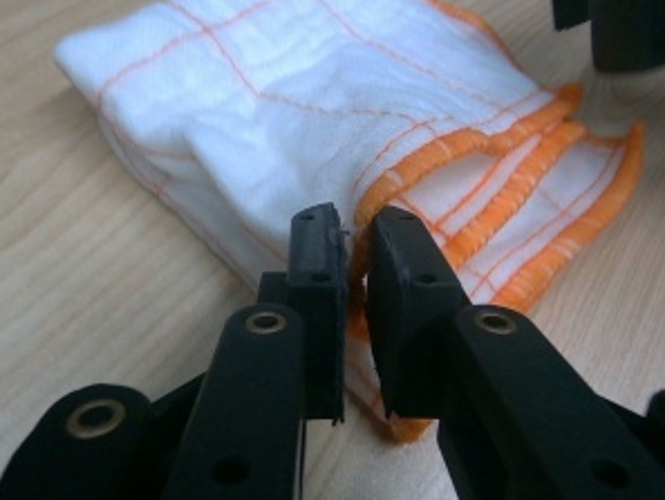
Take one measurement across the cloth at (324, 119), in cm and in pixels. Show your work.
Actual size ≈ 13.9 cm
Opposite edges: (161, 1), (547, 281)
Size in pixels = √((547 - 161)² + (281 - 1)²) = 477 px
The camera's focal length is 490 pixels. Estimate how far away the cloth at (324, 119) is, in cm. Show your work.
Depth = focal length × actual size / size in pixels = 490 × 13.9 / 477 = 14.3 cm
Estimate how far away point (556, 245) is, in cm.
13.7
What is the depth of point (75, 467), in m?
0.052
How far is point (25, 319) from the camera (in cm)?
11.9
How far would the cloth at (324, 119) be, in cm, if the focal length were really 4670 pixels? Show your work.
Depth = focal length × actual size / size in pixels = 4670 × 13.9 / 477 = 136.1 cm
